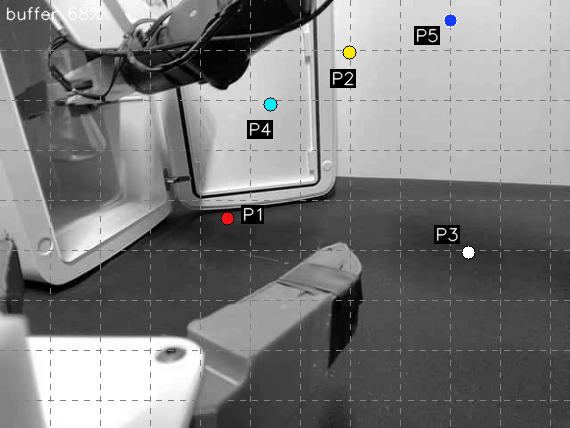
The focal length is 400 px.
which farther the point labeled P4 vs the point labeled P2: the point labeled P2
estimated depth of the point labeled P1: 25 in
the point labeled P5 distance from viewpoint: 26 in
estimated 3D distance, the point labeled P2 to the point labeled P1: 15 in
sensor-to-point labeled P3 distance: 19 in
